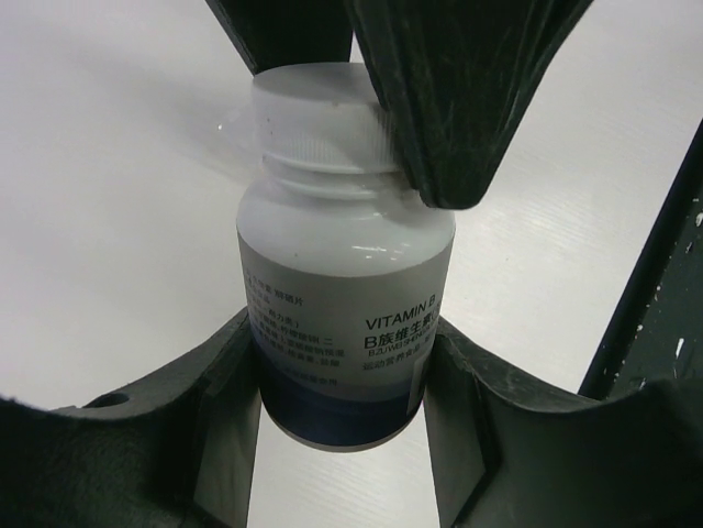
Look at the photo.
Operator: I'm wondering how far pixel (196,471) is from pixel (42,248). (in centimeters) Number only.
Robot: 31.1
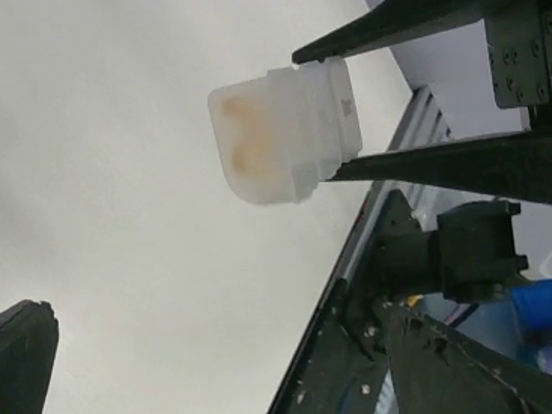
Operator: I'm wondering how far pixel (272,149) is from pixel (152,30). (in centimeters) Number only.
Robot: 29.3
